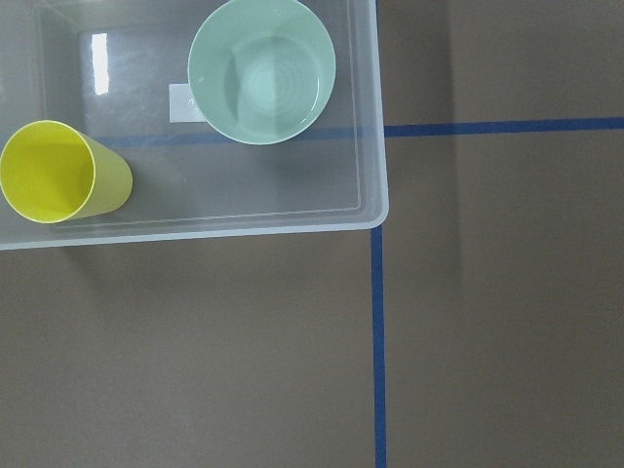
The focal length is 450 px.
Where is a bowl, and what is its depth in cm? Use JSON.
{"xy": [263, 56], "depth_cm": 40.7}
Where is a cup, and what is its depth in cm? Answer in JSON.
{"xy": [59, 175], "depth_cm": 39.6}
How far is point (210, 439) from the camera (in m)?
0.422
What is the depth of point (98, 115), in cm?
42.2
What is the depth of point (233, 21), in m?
0.382
